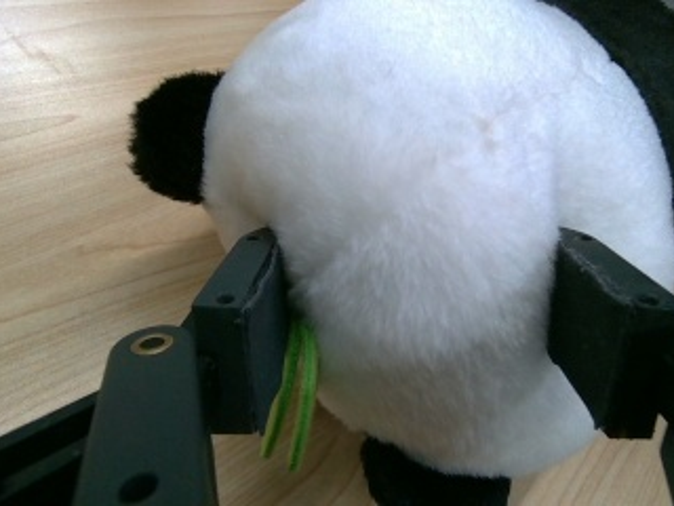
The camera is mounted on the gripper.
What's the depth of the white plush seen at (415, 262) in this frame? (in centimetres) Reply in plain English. 9.6 centimetres, roughly.
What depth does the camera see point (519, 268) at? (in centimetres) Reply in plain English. The depth is 8.5 centimetres.
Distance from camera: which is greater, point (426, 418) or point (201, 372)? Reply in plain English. Point (426, 418), it's more distant.
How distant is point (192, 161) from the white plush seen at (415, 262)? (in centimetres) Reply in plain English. approx 8.2 centimetres
